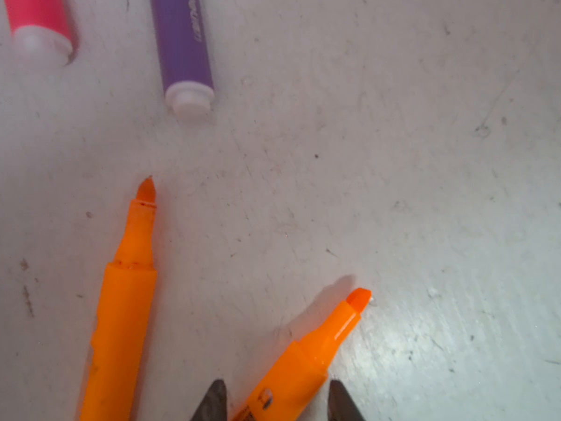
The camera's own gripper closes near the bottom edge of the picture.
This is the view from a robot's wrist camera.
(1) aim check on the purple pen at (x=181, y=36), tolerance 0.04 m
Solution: no
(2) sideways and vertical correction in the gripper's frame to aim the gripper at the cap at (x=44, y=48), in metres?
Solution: left 0.070 m, up 0.089 m
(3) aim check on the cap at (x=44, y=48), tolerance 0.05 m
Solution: no
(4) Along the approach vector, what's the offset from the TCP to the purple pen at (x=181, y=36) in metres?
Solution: around 0.049 m
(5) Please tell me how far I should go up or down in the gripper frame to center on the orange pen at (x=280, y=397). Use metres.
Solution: up 0.003 m
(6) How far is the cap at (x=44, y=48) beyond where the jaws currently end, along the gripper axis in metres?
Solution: around 0.045 m
